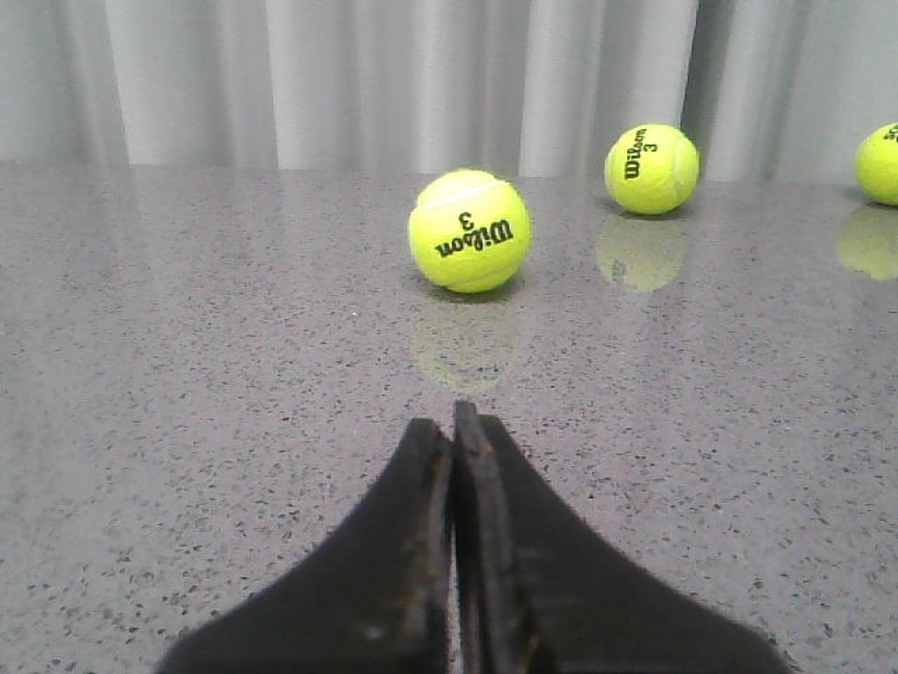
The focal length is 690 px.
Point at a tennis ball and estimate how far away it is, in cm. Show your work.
Pixel: (469, 221)
Endpoints: (469, 170), (469, 292)
Size in pixels = 292 - 170 = 122 px
Real size ≈ 6.6 cm
Depth = focal length × real size / size in pixels = 690 × 6.6 / 122 = 37.3 cm
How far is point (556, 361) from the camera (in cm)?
32.3
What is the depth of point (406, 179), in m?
0.64
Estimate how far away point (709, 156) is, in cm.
65.3
